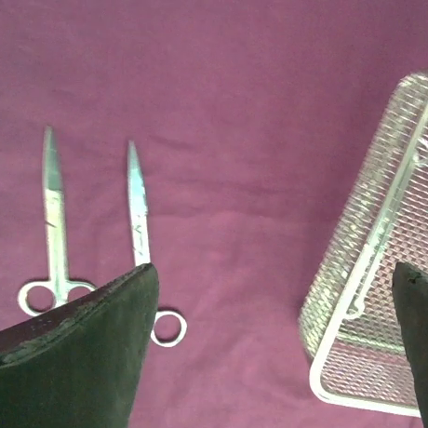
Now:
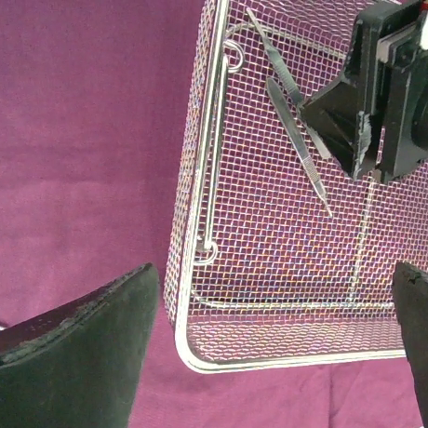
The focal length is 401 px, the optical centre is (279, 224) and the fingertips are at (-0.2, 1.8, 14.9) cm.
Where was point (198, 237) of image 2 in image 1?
[352, 296]
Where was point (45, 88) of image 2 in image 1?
[252, 138]
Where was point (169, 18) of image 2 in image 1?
[363, 88]
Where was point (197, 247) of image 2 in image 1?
[350, 304]
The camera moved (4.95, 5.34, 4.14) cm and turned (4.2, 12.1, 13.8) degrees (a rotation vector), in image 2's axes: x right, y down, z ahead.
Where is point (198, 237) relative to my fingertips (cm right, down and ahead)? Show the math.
Match in image 1: (352, 296)
Lens distortion: small
Corrected for the turn = (352, 296) rotated by (-4.2, -12.1, -13.8) degrees = (286, 315)
Disparity in x = 286 − 198 = 88 px
Pixels from centre = 286 − 279 = 7 px
Depth = (focal length × move right − pixels from centre × move ahead) / disparity = (401 × 4.95 − 7 × 4.14) / 88 = (1984.95 − 28.98) / 88 = 1955.97 / 88 = 22.2 cm
Right of the camera = (x − centre x) × depth / focal length = (198 − 279) × 22.2 / 401 = -4.5 cm
Down from the camera = (y − centre y) × depth / focal length = (237 − 224) × 22.2 / 401 = 0.7 cm
From the fingertips = (right, down, depth) − fingertips = (-4.5, 0.7, 22.2) − (-0.2, 1.8, 14.9) = (-4.3, -1.1, 7.3) cm
Between the fingers? no
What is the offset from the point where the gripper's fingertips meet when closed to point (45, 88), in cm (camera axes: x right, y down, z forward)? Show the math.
Match in image 1: (252, 138)
Lens distortion: small
Corrected for the turn = (252, 138) rotated by (-4.2, -12.1, -13.8) degrees = (149, 185)
Disparity in x = 149 − 45 = 104 px
Pixels from centre = 149 − 279 = -130 px
Depth = (focal length × move right − pixels from centre × move ahead) / disparity = (401 × 4.95 − (-130) × 4.14) / 104 = (1984.95 − (-538.2)) / 104 = 2523.15 / 104 = 24.3 cm
Right of the camera ≈ -14.4 cm
Down from the camera ≈ -8.3 cm
From the fingertips = (right, down, depth) − fingertips = (-14.4, -8.3, 24.3) − (-0.2, 1.8, 14.9) = (-14.2, -10.1, 9.4) cm
Between the fingers? no
